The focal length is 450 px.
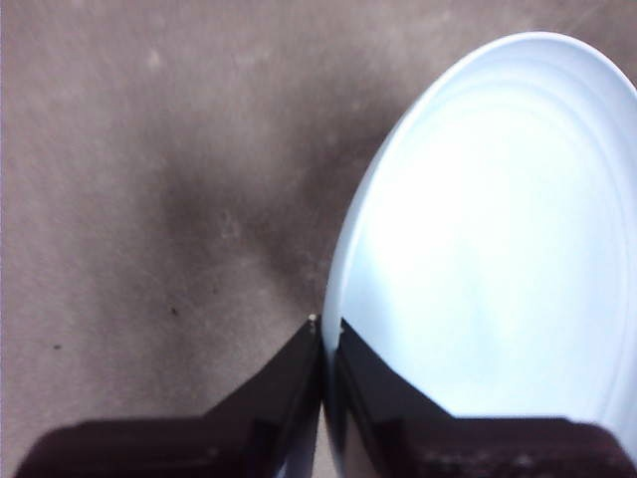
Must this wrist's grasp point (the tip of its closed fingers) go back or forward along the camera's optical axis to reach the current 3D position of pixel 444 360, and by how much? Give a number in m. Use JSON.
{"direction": "forward", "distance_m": 0.041}

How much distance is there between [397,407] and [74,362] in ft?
0.896

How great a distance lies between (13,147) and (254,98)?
0.582ft

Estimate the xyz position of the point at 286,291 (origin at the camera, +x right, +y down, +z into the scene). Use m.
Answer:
(-0.028, 0.036, 0.317)

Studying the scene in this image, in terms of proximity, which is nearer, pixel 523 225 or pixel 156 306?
pixel 523 225

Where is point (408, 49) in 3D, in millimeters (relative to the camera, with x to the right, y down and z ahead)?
(72, -167, 397)

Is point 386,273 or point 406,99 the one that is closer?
point 386,273

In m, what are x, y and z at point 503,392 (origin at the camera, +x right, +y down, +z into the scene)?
(0.073, 0.063, 0.188)

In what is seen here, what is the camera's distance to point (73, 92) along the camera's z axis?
1.129 feet

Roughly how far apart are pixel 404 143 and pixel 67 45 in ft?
1.085

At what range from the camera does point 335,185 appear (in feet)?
1.134

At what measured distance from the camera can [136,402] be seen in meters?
0.286

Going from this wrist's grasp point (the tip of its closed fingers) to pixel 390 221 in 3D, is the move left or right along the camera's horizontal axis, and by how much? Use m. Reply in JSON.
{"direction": "right", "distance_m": 0.022}

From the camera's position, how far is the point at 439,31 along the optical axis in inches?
16.03

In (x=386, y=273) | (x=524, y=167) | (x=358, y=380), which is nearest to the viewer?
(x=358, y=380)

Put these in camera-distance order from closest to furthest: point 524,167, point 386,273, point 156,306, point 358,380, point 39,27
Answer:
point 358,380 < point 386,273 < point 524,167 < point 156,306 < point 39,27

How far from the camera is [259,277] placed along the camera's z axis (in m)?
0.318

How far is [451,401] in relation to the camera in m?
0.175

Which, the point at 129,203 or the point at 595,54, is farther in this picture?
the point at 129,203

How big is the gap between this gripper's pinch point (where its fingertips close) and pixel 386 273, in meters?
0.035

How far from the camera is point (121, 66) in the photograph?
0.356 metres

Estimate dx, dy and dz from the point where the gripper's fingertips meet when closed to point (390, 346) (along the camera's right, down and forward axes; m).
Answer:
(0.023, 0.010, 0.026)

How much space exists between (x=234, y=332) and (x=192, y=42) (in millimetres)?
237

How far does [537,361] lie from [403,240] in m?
0.092

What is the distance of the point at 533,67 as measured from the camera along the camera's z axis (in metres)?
0.173

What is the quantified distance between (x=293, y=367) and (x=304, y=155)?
10.63 inches

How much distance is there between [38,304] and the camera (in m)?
0.295
